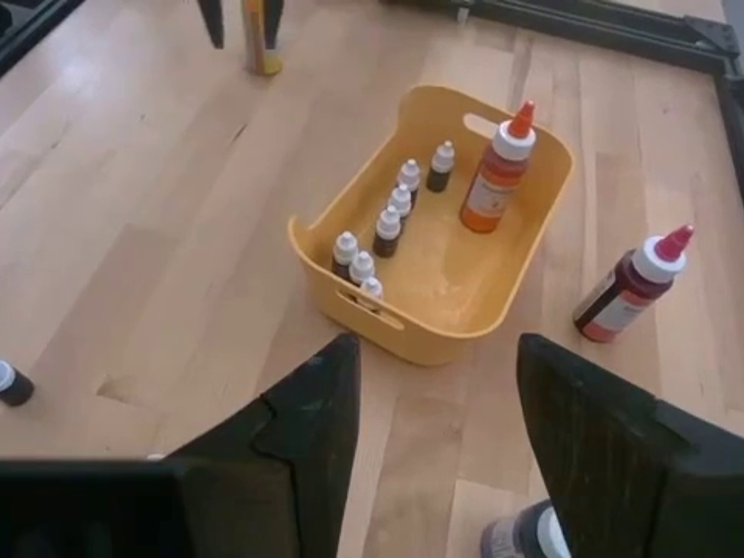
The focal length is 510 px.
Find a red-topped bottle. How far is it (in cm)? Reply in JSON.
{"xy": [639, 279], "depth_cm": 32.4}
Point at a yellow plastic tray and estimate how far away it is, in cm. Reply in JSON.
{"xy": [453, 273], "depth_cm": 39.6}
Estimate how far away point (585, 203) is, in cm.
46.4
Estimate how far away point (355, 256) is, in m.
0.350
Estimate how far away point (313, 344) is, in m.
0.355
